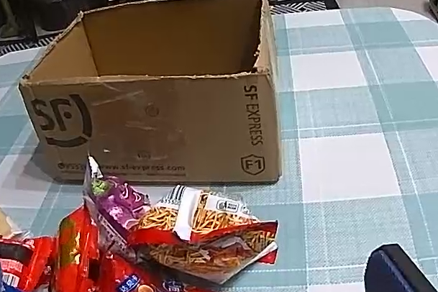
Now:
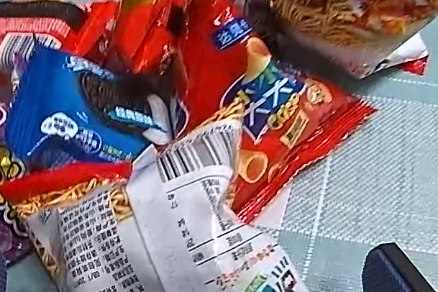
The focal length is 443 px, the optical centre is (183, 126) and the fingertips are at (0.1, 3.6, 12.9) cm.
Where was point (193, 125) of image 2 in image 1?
out of view
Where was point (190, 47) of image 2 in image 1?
[104, 289]
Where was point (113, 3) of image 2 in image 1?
[49, 239]
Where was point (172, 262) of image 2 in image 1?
out of view
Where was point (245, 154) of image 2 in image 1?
out of view
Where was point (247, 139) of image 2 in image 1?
out of view
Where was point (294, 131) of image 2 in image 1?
out of view
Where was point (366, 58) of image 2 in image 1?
[220, 276]
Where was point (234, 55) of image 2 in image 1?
out of view
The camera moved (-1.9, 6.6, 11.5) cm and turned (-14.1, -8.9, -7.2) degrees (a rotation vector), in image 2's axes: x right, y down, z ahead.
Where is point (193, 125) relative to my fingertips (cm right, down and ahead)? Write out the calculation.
Match in image 1: out of view, so can't triangulate
Estimated depth: about 17.8 cm
Right of the camera = (x - centre x) * depth / focal length = (193 - 183) * 17.8 / 443 = 0.4 cm
Down from the camera = (y - centre y) * depth / focal length = (125 - 126) * 17.8 / 443 = 0.0 cm
Offset = (right, down, depth) - fingertips = (0.4, 0.0, 17.8) - (0.1, 3.6, 12.9) = (0.3, -3.6, 4.9) cm
Between the fingers? no
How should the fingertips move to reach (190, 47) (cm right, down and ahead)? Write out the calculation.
Match in image 1: (104, 289)
Lens distortion: too large to triangulate
Estimated depth: about 17.8 cm
Right of the camera = (x - centre x) * depth / focal length = (190 - 183) * 17.8 / 443 = 0.3 cm
Down from the camera = (y - centre y) * depth / focal length = (47 - 126) * 17.8 / 443 = -3.2 cm
Offset = (right, down, depth) - fingertips = (0.3, -3.2, 17.8) - (0.1, 3.6, 12.9) = (0.2, -6.8, 4.9) cm
Between the fingers? no
